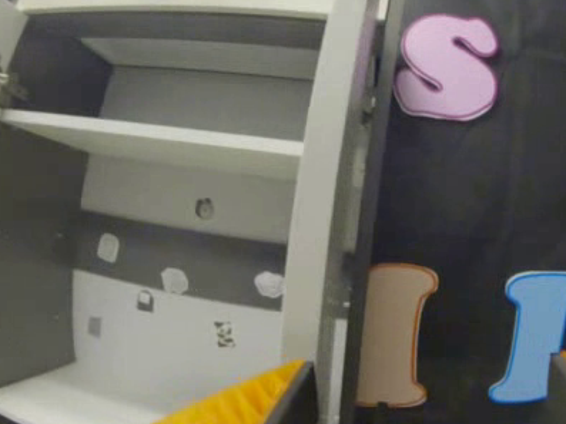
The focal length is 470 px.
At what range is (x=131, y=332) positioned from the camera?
0.767 meters

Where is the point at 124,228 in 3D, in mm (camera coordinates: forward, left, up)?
(767, 278, -36)

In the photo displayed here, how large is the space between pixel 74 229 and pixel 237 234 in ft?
1.019

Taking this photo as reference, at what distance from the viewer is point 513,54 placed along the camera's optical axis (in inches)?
28.14

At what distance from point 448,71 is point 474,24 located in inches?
5.08

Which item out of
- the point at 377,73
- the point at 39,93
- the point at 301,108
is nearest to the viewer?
the point at 377,73

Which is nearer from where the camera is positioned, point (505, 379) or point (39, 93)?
point (39, 93)

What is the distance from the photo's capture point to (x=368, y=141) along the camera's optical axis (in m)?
0.413

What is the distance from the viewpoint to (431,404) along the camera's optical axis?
0.733m

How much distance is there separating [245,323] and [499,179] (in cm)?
51.3

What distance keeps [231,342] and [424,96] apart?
57.4 centimetres

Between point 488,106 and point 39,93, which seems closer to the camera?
point 39,93

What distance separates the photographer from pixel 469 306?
719 mm

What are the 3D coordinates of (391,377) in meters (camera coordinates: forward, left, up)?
(0.738, -0.170, -0.332)

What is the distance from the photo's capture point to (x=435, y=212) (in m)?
0.729

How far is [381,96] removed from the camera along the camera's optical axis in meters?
0.416

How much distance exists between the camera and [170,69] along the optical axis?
732 millimetres

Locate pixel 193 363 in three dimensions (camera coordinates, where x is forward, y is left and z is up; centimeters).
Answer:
(75.4, 17.0, -29.4)

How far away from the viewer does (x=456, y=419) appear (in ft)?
2.385

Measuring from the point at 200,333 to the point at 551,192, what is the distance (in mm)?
668

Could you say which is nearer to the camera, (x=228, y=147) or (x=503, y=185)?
(x=228, y=147)

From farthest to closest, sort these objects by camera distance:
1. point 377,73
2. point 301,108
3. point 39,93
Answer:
point 301,108
point 39,93
point 377,73

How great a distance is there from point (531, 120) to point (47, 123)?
2.501 feet
